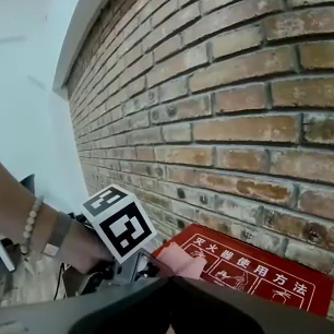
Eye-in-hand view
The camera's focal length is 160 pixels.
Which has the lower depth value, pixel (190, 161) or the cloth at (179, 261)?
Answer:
cloth at (179, 261)
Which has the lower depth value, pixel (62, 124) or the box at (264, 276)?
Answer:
box at (264, 276)
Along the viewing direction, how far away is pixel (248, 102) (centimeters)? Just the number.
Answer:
30
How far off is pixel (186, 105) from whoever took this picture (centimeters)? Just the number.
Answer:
42
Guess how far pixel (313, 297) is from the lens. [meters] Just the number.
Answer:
0.16
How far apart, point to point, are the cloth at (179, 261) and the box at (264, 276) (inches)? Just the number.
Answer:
6
